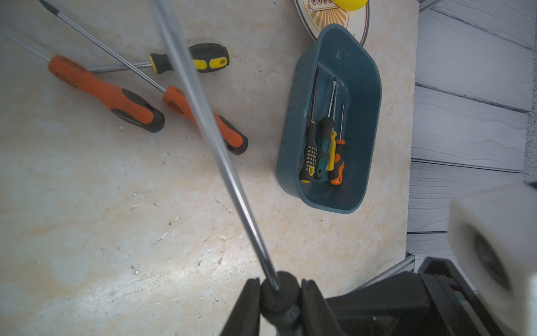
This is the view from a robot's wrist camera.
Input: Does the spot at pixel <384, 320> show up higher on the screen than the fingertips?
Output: no
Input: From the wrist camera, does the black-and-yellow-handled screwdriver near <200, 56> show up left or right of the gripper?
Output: left
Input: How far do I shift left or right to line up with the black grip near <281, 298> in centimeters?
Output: right by 0.3 cm
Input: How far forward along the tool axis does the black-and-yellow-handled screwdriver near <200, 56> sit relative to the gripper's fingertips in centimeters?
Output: 17.3 cm
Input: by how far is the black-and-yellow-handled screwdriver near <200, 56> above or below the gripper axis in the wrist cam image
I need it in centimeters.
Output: up by 10.4 cm
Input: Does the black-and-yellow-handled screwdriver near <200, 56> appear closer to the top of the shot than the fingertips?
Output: yes
